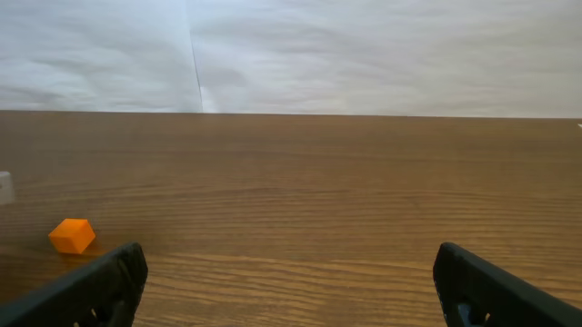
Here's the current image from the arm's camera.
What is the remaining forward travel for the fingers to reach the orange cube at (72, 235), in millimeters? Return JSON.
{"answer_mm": 163}
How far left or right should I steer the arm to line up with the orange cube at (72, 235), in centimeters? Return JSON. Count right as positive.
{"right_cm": -23.4}
